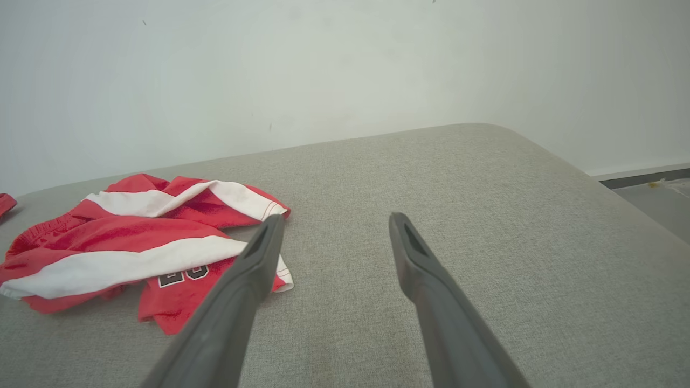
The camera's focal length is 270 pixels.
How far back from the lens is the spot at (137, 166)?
66.2 centimetres.
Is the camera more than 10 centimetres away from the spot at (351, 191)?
Yep.
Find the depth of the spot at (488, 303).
20.2 centimetres.
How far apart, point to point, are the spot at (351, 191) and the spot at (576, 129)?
70.4 centimetres.
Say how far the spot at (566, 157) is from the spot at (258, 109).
81.8 centimetres.
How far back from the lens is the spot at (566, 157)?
70.0 centimetres.
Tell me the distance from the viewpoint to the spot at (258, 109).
60.5 centimetres.
